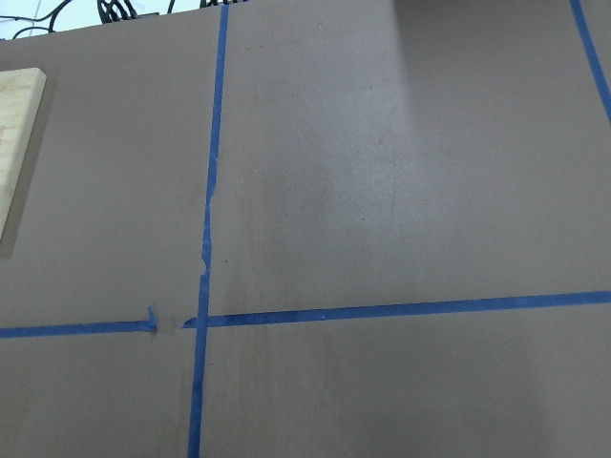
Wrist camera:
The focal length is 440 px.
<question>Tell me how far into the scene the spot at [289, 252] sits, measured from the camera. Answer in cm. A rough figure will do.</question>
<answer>42</answer>
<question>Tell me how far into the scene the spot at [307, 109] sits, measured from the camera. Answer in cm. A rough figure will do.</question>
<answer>48</answer>
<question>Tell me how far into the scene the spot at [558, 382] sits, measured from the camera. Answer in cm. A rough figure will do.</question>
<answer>35</answer>
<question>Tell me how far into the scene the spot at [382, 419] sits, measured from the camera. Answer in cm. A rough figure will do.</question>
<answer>36</answer>
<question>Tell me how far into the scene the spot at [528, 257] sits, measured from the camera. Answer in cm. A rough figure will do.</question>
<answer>39</answer>
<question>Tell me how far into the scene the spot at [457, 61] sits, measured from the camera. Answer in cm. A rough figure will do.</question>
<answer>47</answer>
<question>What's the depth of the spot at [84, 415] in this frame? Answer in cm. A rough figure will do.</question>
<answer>39</answer>
